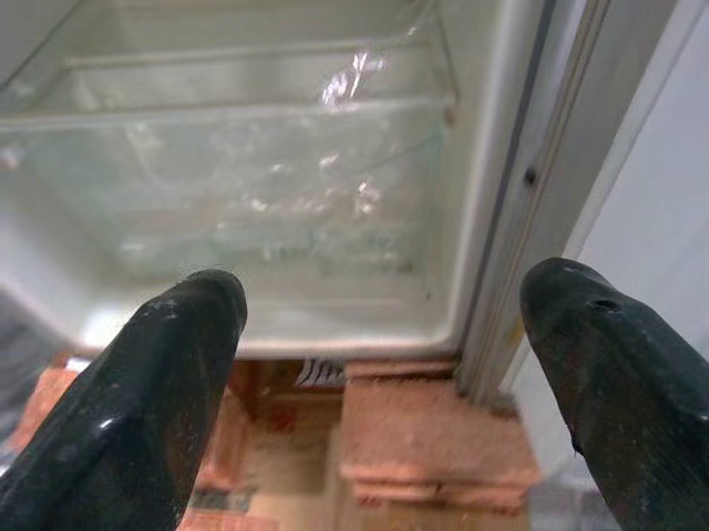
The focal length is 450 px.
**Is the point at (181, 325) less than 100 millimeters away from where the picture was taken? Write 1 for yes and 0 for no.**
1

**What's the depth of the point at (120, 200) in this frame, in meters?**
~0.449 meters.

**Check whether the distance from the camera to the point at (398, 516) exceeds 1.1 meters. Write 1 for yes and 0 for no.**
0

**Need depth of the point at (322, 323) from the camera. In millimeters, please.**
~498 millimeters.

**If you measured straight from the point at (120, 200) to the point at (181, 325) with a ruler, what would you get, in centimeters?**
~43.9 centimeters.

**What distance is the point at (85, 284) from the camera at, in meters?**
~0.495 meters.

